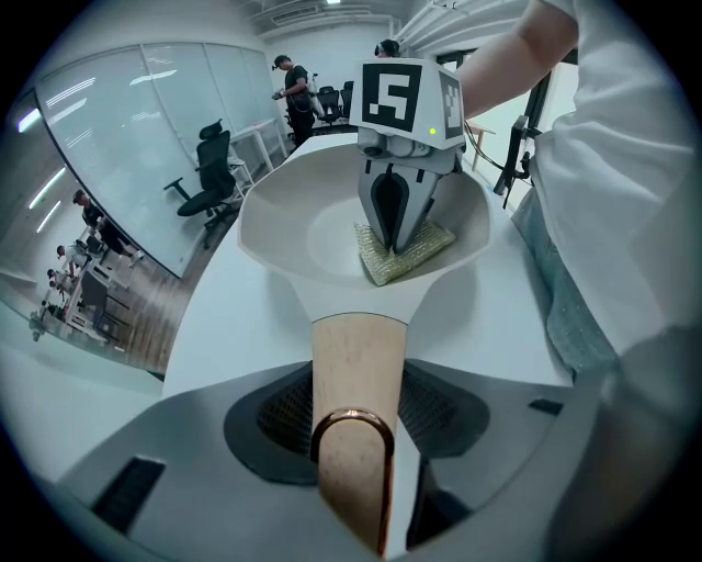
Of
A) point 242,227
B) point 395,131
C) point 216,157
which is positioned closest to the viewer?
point 395,131

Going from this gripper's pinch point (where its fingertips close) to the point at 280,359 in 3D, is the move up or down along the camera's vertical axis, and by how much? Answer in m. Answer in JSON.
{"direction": "down", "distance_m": 0.040}

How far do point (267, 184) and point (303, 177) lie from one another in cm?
6.8

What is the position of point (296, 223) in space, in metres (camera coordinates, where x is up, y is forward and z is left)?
(0.090, 0.253, 0.091)

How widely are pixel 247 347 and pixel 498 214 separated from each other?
0.501m

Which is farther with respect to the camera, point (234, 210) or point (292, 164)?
point (234, 210)

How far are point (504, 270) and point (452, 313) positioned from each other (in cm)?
12.8

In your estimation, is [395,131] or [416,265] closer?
[395,131]

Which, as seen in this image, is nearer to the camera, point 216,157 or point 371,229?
point 371,229

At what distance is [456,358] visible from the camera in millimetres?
155

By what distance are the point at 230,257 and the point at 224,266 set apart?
20mm

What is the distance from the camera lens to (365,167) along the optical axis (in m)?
0.174

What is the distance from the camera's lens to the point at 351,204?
11.50 inches

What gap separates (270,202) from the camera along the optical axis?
8.71 inches

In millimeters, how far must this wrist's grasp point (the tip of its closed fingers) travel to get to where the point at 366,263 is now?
119

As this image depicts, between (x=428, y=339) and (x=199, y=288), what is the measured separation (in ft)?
1.197

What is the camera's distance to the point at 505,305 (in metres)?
0.177

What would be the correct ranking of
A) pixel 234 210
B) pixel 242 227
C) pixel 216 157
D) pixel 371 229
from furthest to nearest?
1. pixel 234 210
2. pixel 216 157
3. pixel 371 229
4. pixel 242 227

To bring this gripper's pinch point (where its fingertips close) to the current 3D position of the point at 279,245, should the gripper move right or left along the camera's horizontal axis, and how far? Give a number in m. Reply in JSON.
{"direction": "left", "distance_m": 0.104}

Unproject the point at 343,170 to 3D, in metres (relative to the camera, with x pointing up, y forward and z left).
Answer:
(0.199, 0.271, 0.016)

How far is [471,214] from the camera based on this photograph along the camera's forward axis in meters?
0.177

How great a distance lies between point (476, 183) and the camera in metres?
0.172

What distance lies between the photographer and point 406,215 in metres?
0.171

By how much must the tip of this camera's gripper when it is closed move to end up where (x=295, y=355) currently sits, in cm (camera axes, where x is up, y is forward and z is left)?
(-3.4, 6.4, 7.4)

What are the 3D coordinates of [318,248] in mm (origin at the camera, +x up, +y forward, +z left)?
(46, 242, 51)

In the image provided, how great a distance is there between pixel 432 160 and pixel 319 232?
7.46 inches

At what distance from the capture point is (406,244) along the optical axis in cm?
19.0
